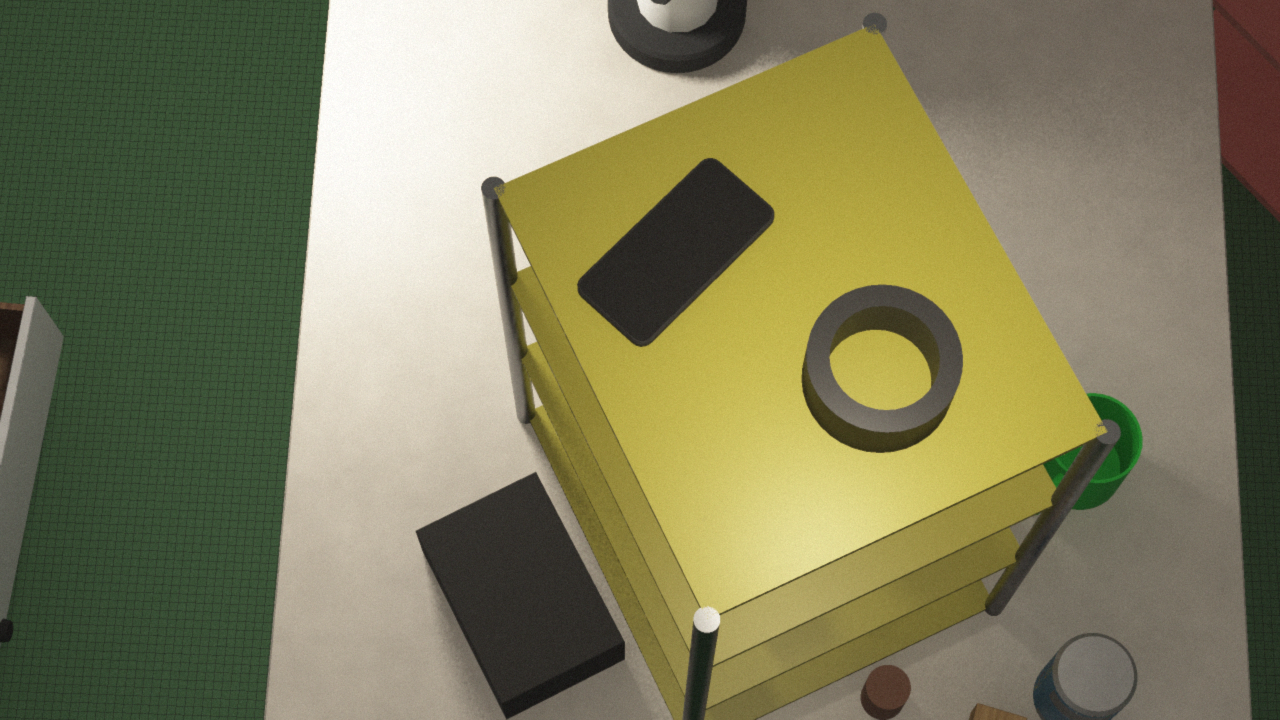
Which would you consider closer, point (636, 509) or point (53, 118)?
point (636, 509)

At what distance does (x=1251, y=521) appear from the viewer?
2868mm

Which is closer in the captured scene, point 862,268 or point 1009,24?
point 862,268

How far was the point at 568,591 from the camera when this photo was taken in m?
2.02

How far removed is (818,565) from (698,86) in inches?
32.65

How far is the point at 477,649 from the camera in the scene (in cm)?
200.2

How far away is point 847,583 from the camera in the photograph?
1733mm

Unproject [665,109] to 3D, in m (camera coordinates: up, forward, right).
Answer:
(0.251, 2.262, 0.026)

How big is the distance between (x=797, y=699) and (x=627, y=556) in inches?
9.97

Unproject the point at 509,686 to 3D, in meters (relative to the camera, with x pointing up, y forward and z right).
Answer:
(-0.288, 1.991, -0.115)

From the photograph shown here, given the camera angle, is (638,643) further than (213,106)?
No

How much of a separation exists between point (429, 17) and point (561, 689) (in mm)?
705

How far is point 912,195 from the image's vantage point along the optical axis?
1.65m

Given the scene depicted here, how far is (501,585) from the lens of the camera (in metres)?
2.02

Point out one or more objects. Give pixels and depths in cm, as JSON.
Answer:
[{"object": "can", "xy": [1086, 680], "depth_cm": 196.0}]

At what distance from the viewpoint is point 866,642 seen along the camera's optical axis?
81.71 inches

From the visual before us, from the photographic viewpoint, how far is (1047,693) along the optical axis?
6.551 feet

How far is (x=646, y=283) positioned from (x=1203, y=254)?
81.0 cm
